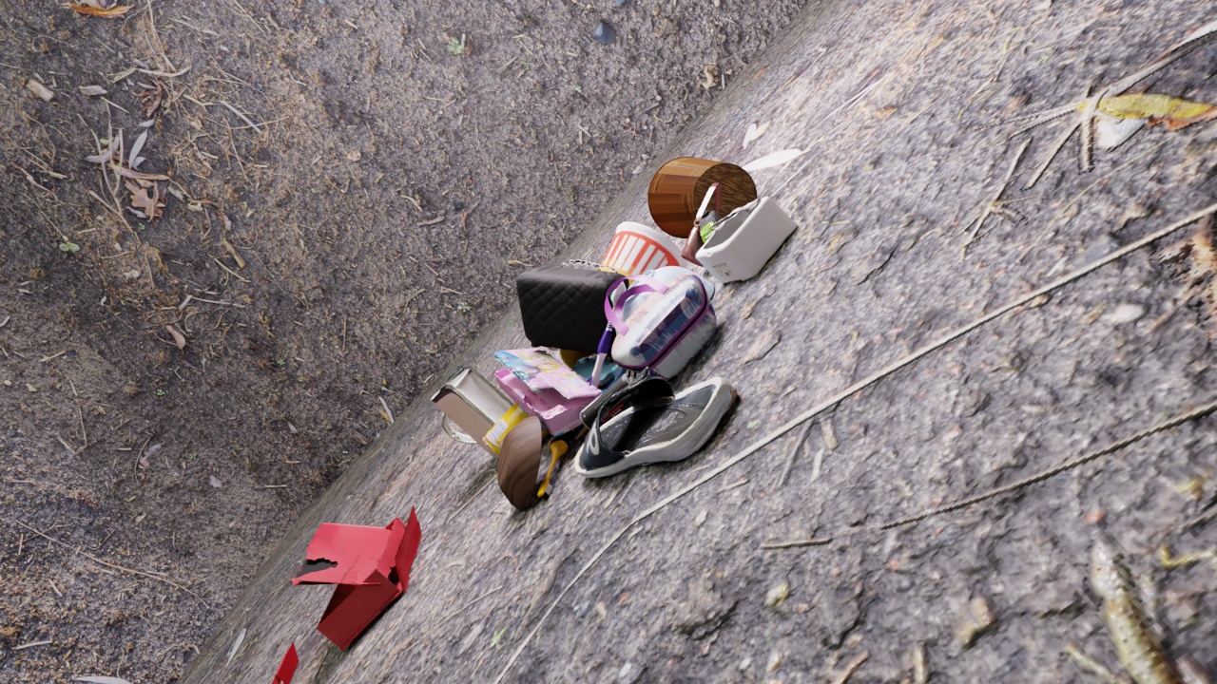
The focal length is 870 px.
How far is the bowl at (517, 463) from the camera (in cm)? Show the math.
Edge pixels: (531, 416), (520, 511)
True size ≈ 12.0 cm
Size in pixels = √((531 - 520)² + (511 - 416)²) = 96 px
Depth = focal length × true size / size in pixels = 870 × 12.0 / 96 = 108.8 cm
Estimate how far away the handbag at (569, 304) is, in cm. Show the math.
Edge pixels: (517, 276), (623, 276)
True size ≈ 15.1 cm
Size in pixels = 623 - 517 = 106 px
Depth = focal length × true size / size in pixels = 870 × 15.1 / 106 = 123.9 cm
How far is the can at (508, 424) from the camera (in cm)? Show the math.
Edge pixels: (486, 450), (525, 412)
True size ≈ 7.9 cm
Size in pixels = √((525 - 486)² + (450 - 412)²) = 54 px
Depth = focal length × true size / size in pixels = 870 × 7.9 / 54 = 127.3 cm
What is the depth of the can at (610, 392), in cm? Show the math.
Edge pixels: (581, 421), (631, 376)
True size ≈ 8.2 cm
Size in pixels = √((631 - 581)² + (421 - 376)²) = 67 px
Depth = focal length × true size / size in pixels = 870 × 8.2 / 67 = 106.5 cm
